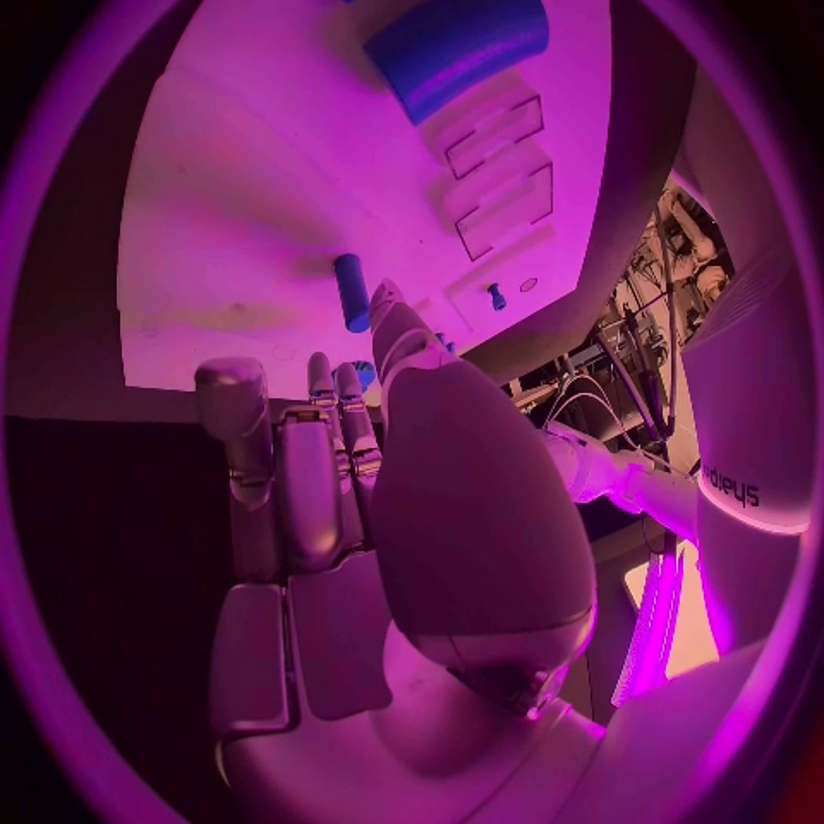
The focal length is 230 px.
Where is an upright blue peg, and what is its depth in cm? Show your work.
Position in the image: (352, 294)
Edges: (344, 254), (361, 331)
Apparent span = √((361 - 344)² + (331 - 254)²) = 79 px
Actual span ≈ 4.3 cm
Depth = focal length × actual span / apparent span = 230 × 4.3 / 79 = 12.5 cm
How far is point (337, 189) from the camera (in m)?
0.094
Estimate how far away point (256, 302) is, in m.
0.132
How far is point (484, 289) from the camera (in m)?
0.207
